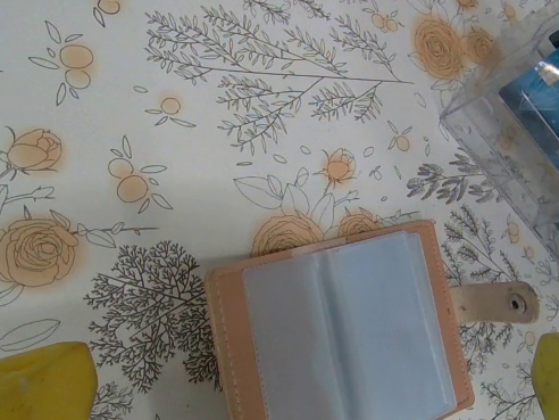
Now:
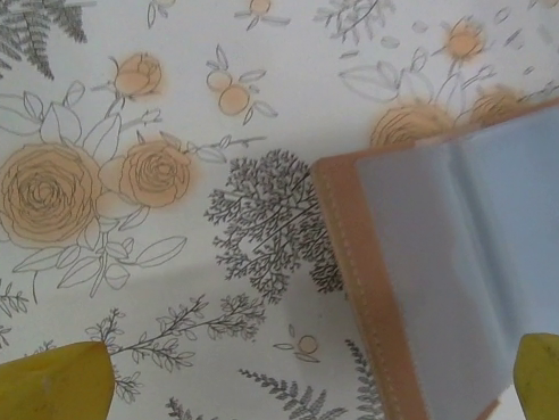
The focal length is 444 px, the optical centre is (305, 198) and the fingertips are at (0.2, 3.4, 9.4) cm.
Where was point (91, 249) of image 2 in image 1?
out of view
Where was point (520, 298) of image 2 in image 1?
[364, 391]
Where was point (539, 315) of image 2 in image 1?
[376, 407]
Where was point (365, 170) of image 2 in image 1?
[250, 277]
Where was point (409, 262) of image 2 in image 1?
[280, 361]
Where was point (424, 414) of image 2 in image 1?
out of view
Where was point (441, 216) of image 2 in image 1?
[308, 318]
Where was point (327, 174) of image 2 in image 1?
[219, 282]
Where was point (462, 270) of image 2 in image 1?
[321, 366]
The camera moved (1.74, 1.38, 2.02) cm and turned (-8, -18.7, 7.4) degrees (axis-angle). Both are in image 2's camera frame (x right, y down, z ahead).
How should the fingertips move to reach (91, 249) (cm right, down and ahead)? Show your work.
In image 1: out of view, so can't triangulate
Depth by eye: about 16.9 cm
Right of the camera = (x - centre x) * depth / focal length = (91 - 305) * 16.9 / 444 = -8.1 cm
Down from the camera = (y - centre y) * depth / focal length = (249 - 198) * 16.9 / 444 = 1.9 cm
From the fingertips = (right, down, depth) - fingertips = (-8.1, 1.9, 16.9) - (0.2, 3.4, 9.4) = (-8.3, -1.5, 7.5) cm
Between the fingers? no
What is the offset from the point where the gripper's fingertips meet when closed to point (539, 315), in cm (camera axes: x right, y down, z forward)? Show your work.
In image 1: (376, 407)
Lens distortion: small
Without the rotation = (376, 407) rotated by (8, 18.7, -7.4) degrees = (555, 334)
Parallax in y = 334 - 315 = 19 px
Pixels from centre = 334 - 198 = 136 px
Depth = (focal length * move down - pixels from centre * move ahead) / parallax = (444 * 1.38 - 136 * 2.02) / 19 = (612.72 - 274.72) / 19 = 338 / 19 = 17.8 cm
Right of the camera = (x - centre x) * depth / focal length = (539 - 305) * 17.8 / 444 = 9.4 cm
Down from the camera = (y - centre y) * depth / focal length = (315 - 198) * 17.8 / 444 = 4.7 cm
From the fingertips = (right, down, depth) - fingertips = (9.4, 4.7, 17.8) - (0.2, 3.4, 9.4) = (9.2, 1.3, 8.4) cm
Between the fingers? no
